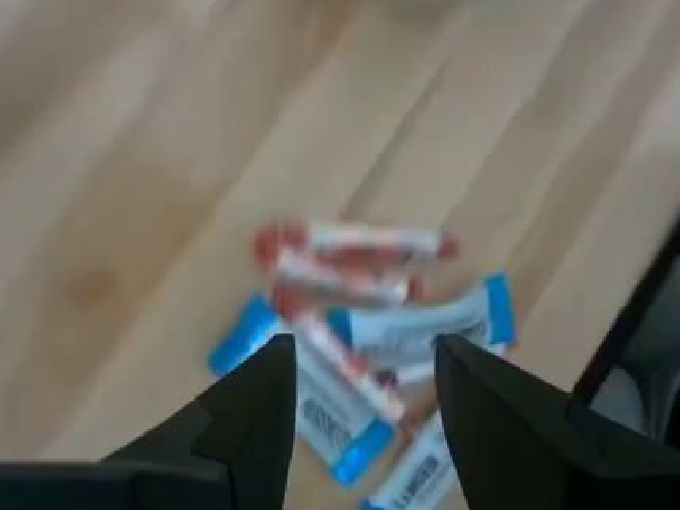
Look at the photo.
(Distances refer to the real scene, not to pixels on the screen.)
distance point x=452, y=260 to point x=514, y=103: 3.1in
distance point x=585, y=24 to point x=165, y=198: 8.6in
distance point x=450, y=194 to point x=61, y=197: 6.3in
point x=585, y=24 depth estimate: 10.1in
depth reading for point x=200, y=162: 7.4in
